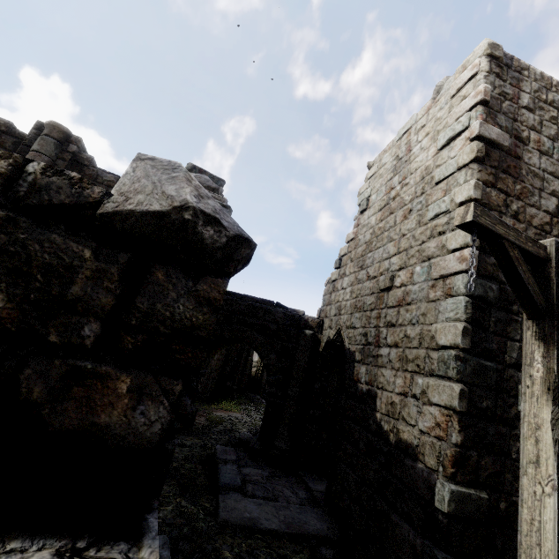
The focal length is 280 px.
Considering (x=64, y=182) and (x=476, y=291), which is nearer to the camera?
(x=64, y=182)

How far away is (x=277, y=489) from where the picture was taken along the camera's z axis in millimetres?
6389

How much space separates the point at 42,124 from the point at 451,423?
43.7ft

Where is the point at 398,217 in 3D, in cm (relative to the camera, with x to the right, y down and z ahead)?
(286, -149, 677)

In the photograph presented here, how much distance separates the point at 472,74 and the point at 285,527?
9272 mm

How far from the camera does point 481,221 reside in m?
2.74

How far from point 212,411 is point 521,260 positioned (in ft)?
48.1

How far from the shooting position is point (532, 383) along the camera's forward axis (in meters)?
2.87

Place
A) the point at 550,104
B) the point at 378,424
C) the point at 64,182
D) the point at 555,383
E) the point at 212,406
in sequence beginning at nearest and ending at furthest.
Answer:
the point at 64,182 < the point at 555,383 < the point at 378,424 < the point at 550,104 < the point at 212,406

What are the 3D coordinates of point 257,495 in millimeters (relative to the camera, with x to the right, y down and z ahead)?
(-452, 4532, 5927)

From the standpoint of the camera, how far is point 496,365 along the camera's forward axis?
4.16 metres

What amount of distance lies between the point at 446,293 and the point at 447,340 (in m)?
0.82

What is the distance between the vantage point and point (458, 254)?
4567 millimetres

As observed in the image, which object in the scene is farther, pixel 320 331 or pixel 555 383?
pixel 320 331

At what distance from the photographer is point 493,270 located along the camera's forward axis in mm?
4506

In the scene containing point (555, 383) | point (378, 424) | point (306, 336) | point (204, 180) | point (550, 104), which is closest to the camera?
point (555, 383)

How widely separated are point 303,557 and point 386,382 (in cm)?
310

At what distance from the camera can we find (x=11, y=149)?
8953 millimetres

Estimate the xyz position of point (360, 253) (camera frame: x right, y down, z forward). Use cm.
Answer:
(236, -76, 824)

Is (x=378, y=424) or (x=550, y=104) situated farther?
(x=550, y=104)

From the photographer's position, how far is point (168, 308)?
1260 millimetres

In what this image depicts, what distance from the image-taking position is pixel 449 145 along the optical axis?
18.8ft

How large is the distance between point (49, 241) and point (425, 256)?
5.68 m
